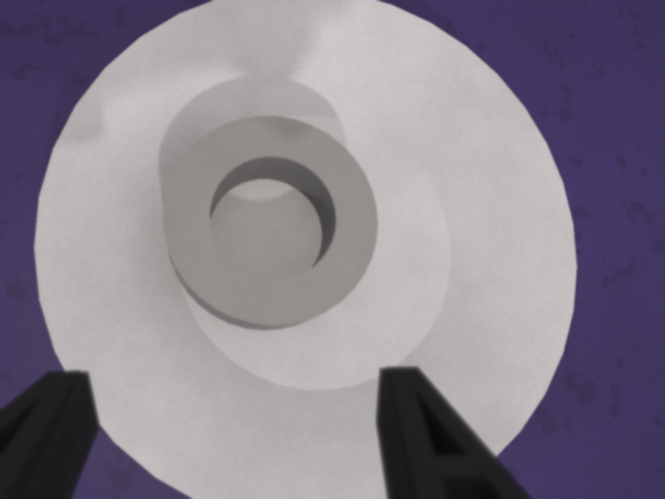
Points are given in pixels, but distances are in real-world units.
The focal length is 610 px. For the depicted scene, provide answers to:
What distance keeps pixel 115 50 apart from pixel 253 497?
130mm

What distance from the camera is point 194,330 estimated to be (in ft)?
0.537

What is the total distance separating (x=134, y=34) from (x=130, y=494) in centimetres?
12.9

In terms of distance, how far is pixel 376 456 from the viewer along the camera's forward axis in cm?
15.8

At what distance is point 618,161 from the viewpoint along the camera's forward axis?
0.209m

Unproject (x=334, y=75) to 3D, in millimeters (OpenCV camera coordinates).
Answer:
(1, -52, 182)

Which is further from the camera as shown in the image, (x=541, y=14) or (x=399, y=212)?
(x=541, y=14)

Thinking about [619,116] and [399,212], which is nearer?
[399,212]

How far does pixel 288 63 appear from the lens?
178mm

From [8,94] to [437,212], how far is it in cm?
12.8

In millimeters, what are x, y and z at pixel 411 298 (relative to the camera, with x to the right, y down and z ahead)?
(23, 14, 179)

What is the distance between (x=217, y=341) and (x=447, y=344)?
2.56 inches

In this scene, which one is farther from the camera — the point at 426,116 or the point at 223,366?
the point at 426,116

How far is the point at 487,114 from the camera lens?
0.183 meters

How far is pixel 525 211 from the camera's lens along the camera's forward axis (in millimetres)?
180

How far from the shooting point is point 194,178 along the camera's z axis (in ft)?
0.498

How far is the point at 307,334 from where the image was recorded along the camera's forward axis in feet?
0.560
